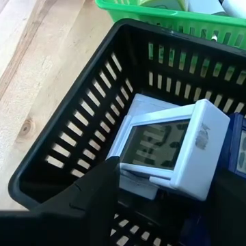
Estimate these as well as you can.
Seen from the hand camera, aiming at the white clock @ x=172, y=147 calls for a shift up.
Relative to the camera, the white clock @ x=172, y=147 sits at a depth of 9 cm.
